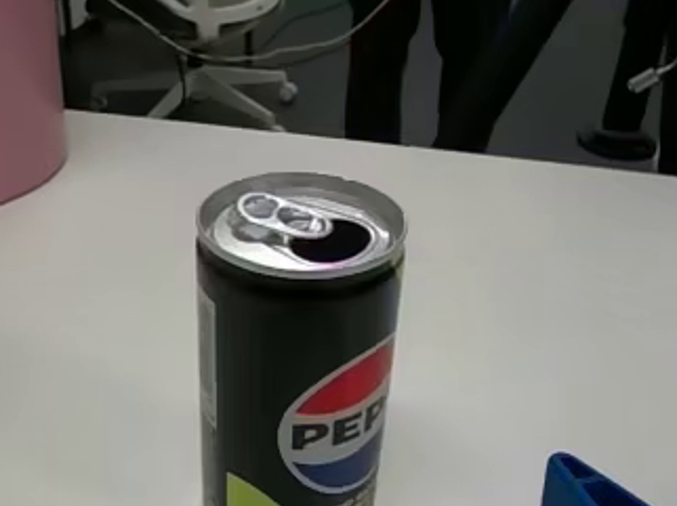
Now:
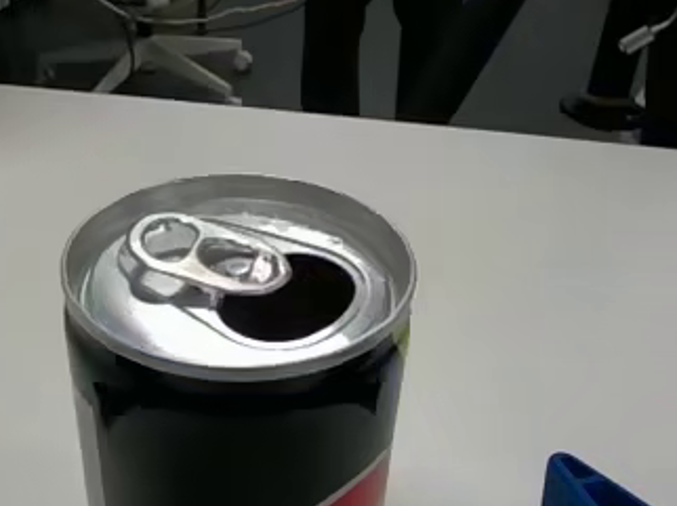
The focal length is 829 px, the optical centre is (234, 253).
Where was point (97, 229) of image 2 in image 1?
[216, 200]
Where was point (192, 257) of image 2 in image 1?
[274, 217]
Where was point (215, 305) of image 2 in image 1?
[287, 243]
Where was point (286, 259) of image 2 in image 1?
[330, 221]
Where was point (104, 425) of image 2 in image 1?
[219, 312]
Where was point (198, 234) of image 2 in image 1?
[277, 205]
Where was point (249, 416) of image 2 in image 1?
[307, 301]
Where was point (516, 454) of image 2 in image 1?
[498, 393]
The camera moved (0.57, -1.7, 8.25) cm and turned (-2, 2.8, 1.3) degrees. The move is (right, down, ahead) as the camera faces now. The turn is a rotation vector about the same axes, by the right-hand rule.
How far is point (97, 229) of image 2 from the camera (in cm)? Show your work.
Match in image 1: (216, 200)
Lens distortion: small
With the camera's turn undone = (216, 200) rotated by (2, -2.8, -1.3) degrees = (174, 172)
Disparity in x = 174 − 97 = 77 px
Pixels from centre = 174 − 234 = -60 px
Depth = (focal length × move right − pixels from centre × move ahead) / disparity = (829 × 0.57 − (-60) × 8.25) / 77 = (472.53 − (-495)) / 77 = 967.53 / 77 = 12.6 cm
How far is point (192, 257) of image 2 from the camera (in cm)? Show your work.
Match in image 1: (274, 217)
Lens distortion: small
With the camera's turn undone = (274, 217) rotated by (2, -2.8, -1.3) degrees = (232, 188)
Disparity in y = 188 − 257 = -69 px
Pixels from centre = 188 − 253 = -65 px
Depth = (focal length × move down − pixels from centre × move ahead) / disparity = (829 × (-1.7) − (-65) × 8.25) / (-69) = (-1409.3 − (-536.25)) / (-69) = -873.05 / (-69) = 12.7 cm
